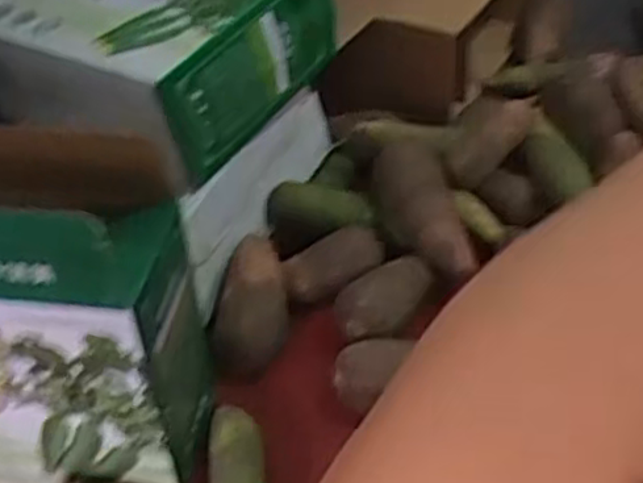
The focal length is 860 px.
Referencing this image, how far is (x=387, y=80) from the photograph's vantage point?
4.082ft

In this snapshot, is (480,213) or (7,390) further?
(480,213)

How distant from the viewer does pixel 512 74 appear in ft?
4.117

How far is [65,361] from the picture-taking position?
0.699 m

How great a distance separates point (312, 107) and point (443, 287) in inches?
11.12

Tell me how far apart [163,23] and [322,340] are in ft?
1.241

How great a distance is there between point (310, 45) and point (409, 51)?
0.193 meters

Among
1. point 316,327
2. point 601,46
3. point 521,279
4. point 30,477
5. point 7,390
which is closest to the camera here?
point 521,279

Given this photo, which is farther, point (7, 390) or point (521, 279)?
point (7, 390)

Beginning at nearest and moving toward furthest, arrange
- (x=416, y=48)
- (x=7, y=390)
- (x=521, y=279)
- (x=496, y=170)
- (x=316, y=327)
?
(x=521, y=279) < (x=7, y=390) < (x=316, y=327) < (x=496, y=170) < (x=416, y=48)

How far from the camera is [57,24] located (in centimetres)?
95.2

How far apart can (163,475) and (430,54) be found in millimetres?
700

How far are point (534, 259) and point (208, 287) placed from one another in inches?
27.07

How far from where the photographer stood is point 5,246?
62.0cm

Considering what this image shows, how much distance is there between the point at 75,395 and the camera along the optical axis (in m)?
0.735

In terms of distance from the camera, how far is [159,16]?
0.908 meters

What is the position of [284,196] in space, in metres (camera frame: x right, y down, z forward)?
(-0.044, -0.053, 1.022)

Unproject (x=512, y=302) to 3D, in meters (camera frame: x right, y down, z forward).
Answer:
(0.051, 0.016, 0.233)

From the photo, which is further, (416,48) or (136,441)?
(416,48)

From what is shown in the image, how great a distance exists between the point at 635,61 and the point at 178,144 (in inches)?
27.16

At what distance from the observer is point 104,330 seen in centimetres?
65.9

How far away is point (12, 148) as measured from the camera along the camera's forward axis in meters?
0.713

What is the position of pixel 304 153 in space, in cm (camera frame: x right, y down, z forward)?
(-2.1, -11.0, 107.2)
